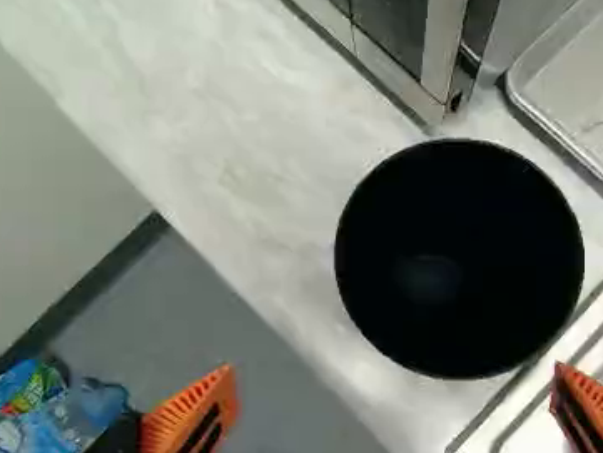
the bench near (177, 50) depth value (centimetres) ... 42.0
estimated depth of the spot at (217, 320) (centimetres) ... 121.6
front-most of the spot at (560, 171), the spot at (52, 194) ... spot at (560, 171)
